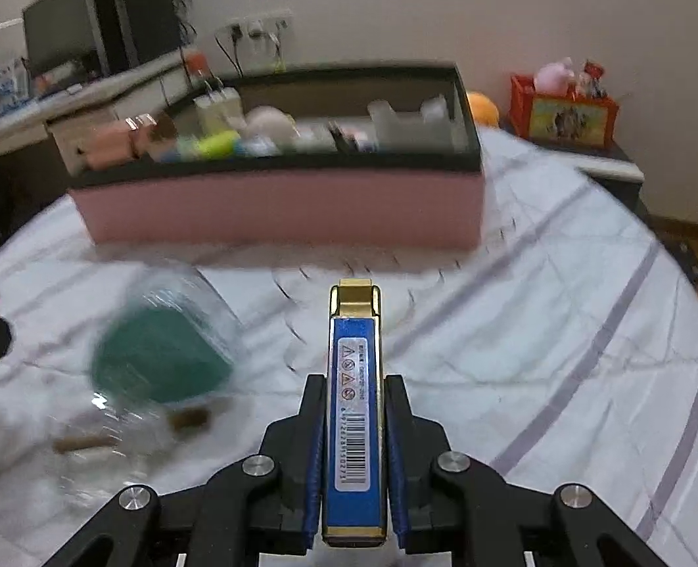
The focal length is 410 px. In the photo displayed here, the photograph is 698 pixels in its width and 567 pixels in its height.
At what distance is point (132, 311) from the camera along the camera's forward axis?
13.4 centimetres

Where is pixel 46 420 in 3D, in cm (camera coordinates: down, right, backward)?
(6.5, -14.6, -14.7)

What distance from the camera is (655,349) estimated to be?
0.483 feet

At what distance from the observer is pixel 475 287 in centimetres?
19.1

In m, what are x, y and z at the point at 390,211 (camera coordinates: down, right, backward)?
(-0.038, 0.022, -0.210)

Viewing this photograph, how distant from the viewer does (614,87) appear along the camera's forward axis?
41.55 inches

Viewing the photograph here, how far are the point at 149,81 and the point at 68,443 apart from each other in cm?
123.2

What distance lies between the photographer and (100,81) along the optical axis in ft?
3.218

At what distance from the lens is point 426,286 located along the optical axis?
0.196m

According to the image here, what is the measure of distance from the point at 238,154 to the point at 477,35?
4.021ft

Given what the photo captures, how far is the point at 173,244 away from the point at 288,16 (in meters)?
1.245

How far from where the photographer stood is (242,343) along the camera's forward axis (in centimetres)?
17.9

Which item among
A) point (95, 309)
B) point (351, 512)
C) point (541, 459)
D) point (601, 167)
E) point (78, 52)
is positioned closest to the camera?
point (351, 512)

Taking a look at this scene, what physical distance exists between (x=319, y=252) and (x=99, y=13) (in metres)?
1.281

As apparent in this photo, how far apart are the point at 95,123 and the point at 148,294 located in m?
1.108

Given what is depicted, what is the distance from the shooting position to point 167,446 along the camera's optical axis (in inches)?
5.45

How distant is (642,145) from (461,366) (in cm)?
154.6

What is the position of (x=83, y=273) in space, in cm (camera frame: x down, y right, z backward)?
(-0.7, -18.2, -23.5)

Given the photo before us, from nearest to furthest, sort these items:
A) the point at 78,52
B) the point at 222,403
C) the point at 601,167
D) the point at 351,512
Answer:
1. the point at 351,512
2. the point at 222,403
3. the point at 601,167
4. the point at 78,52

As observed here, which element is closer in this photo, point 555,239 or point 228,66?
point 555,239

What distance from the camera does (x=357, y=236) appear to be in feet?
0.734

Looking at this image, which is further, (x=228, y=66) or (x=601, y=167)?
(x=228, y=66)

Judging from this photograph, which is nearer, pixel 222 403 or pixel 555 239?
pixel 222 403
